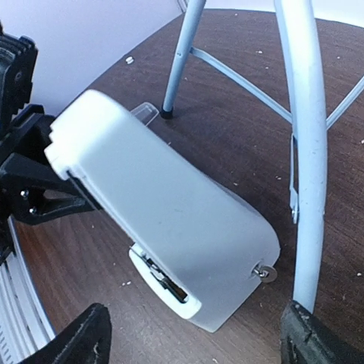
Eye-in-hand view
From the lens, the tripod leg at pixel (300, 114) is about 0.094 metres away.
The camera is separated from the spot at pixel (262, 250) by 0.186 metres.
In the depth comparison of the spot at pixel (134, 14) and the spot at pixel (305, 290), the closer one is the spot at pixel (305, 290).
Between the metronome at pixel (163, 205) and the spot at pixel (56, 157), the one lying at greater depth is the metronome at pixel (163, 205).
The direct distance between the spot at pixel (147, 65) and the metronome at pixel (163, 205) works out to 0.495 metres.
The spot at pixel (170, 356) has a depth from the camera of 0.206 metres.
